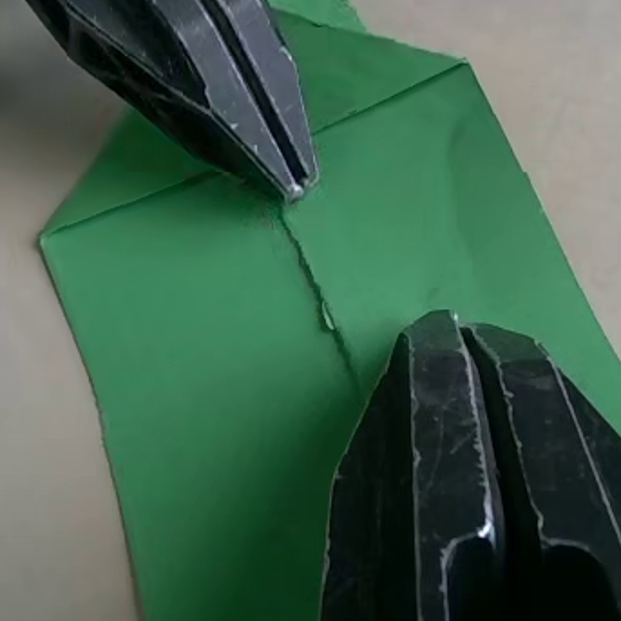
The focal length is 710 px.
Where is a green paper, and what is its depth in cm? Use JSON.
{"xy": [236, 321], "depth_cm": 10.8}
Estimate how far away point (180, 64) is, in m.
0.104
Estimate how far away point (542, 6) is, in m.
0.139
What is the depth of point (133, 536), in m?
0.092
